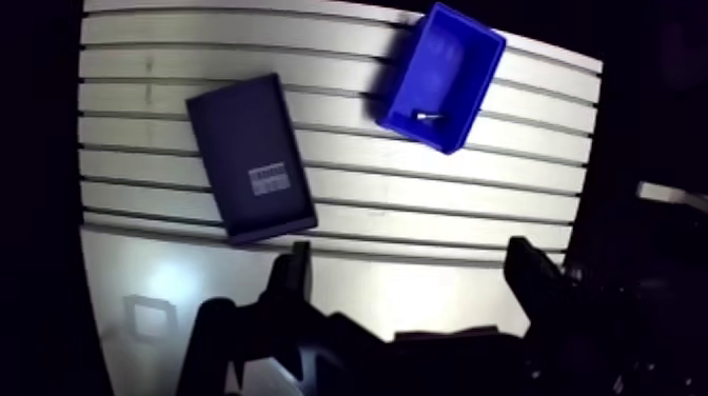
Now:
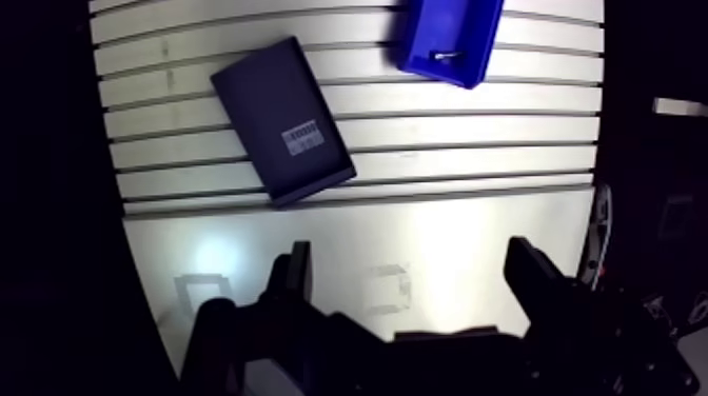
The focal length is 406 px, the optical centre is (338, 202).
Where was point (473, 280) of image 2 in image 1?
hidden
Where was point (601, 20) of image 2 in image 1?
[595, 100]
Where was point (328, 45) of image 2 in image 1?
[309, 88]
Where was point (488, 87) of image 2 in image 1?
[466, 155]
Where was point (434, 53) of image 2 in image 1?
[417, 112]
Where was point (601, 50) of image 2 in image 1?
[590, 130]
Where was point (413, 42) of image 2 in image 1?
[395, 98]
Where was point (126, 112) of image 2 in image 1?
[101, 119]
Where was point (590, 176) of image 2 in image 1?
[562, 256]
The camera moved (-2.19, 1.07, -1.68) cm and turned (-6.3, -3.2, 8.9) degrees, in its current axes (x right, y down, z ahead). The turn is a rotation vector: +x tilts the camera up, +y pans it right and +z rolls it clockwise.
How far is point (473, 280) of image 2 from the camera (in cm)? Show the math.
In image 1: hidden, so can't triangulate
Estimated depth ≈ 65.6 cm
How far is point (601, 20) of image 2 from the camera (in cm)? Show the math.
In image 1: (595, 100)
Lens distortion: too large to triangulate
Estimated depth ≈ 50.2 cm
